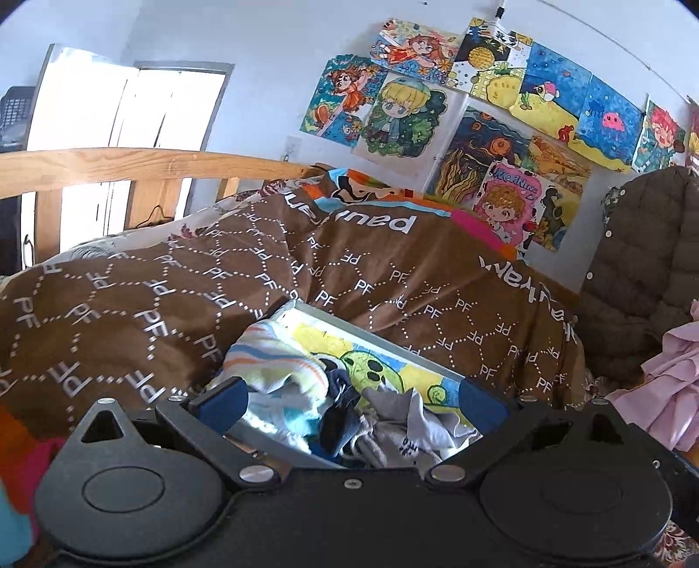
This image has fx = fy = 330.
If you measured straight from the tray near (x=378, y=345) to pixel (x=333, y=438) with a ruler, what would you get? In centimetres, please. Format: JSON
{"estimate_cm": 23.6}
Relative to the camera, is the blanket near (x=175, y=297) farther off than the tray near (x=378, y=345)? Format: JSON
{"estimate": false}
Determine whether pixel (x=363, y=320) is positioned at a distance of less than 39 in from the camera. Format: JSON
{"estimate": true}
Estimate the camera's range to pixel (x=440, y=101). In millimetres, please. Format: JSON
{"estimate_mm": 993}
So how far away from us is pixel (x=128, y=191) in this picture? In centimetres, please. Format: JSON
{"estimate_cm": 43.6}
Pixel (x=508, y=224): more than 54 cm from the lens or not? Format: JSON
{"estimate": true}
